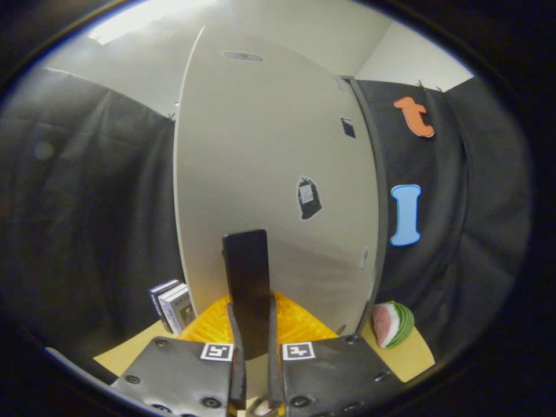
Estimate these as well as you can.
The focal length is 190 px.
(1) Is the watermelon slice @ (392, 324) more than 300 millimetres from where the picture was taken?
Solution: Yes
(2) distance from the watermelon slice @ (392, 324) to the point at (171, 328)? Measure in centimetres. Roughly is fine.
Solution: 85 centimetres
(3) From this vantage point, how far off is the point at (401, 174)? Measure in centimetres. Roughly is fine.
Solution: 69 centimetres
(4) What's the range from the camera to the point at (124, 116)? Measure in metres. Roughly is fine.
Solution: 0.61 metres
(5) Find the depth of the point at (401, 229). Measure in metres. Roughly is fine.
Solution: 0.71 metres
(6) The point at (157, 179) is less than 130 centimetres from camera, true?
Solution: Yes
